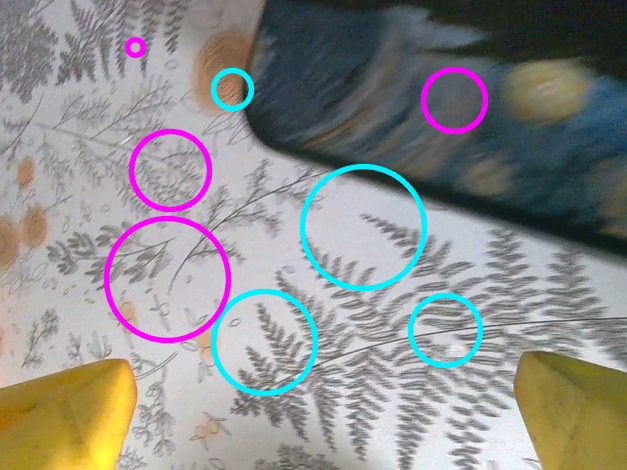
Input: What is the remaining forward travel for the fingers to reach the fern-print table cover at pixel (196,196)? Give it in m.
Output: 0.111 m
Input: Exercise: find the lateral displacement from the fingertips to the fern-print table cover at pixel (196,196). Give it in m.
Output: 0.063 m left
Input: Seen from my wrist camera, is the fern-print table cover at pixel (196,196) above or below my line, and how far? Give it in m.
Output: 0.006 m up
